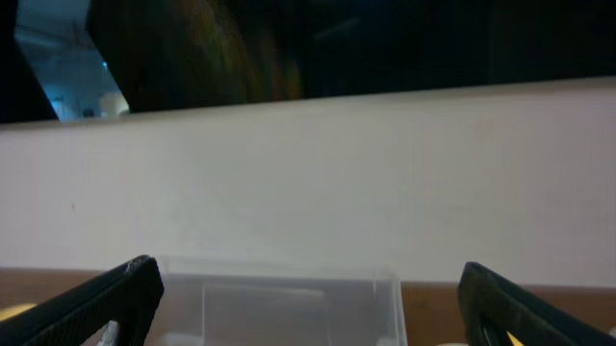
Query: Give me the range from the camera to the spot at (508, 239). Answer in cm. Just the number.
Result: 57.3
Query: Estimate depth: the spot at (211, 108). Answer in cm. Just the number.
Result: 64.9
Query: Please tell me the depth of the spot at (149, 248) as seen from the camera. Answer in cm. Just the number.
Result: 70.7
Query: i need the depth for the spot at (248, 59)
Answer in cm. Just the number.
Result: 61.8
